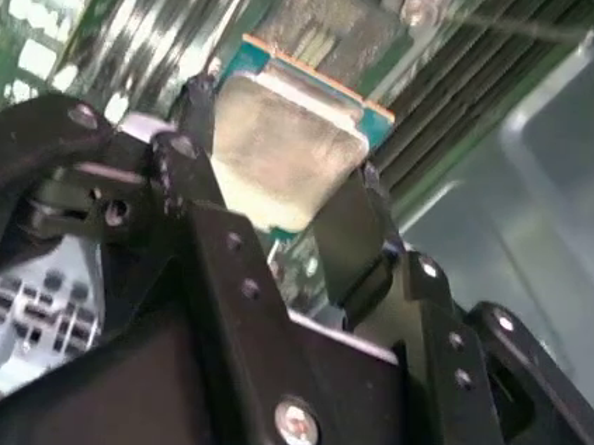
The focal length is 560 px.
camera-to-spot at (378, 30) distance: 22.3 centimetres
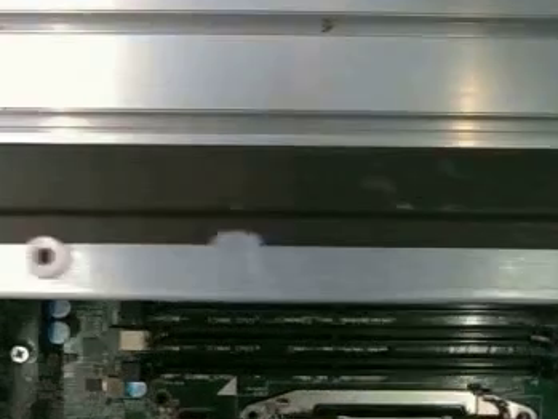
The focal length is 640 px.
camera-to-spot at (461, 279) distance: 7.8 centimetres
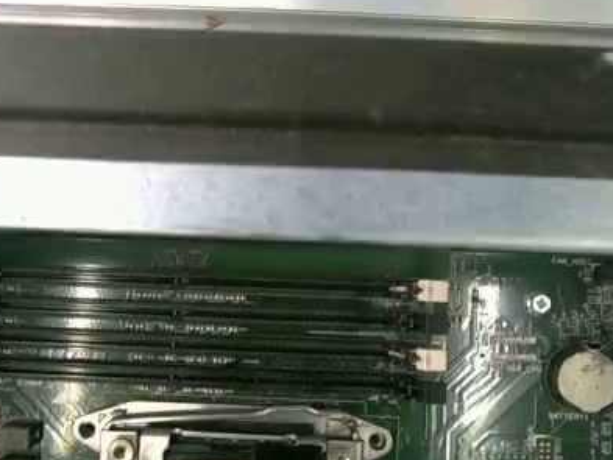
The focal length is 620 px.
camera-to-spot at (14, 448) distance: 18.6 centimetres
